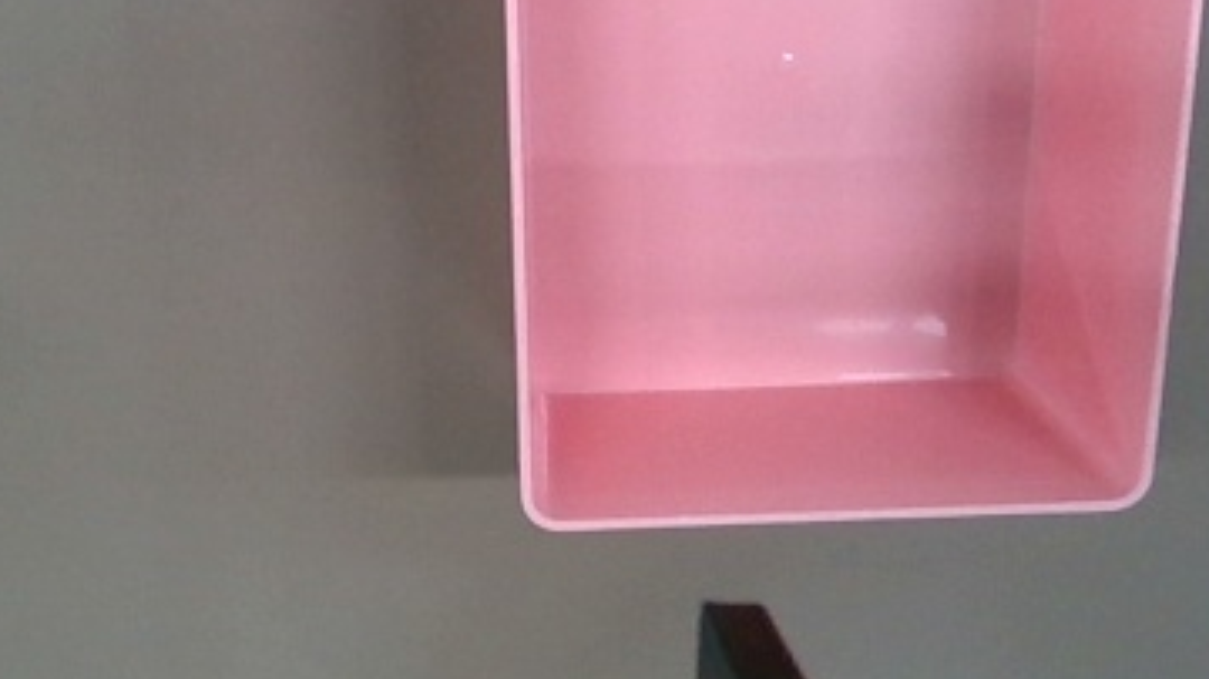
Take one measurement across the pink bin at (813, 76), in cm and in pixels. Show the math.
True span ≈ 25.5 cm
Edge pixels: (512, 85), (1194, 65)
Apparent span = √((1194 − 512)² + (85 − 65)²) = 682 px
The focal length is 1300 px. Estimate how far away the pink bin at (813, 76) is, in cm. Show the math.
Distance = focal length × true span ÷ apparent span = 1300 × 25.5 ÷ 682 = 48.6 cm
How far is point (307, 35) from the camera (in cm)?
55.6
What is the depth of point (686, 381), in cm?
59.2
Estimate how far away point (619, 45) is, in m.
0.555
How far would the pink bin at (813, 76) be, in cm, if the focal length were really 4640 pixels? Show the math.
Distance = focal length × true span ÷ apparent span = 4640 × 25.5 ÷ 682 = 173.5 cm
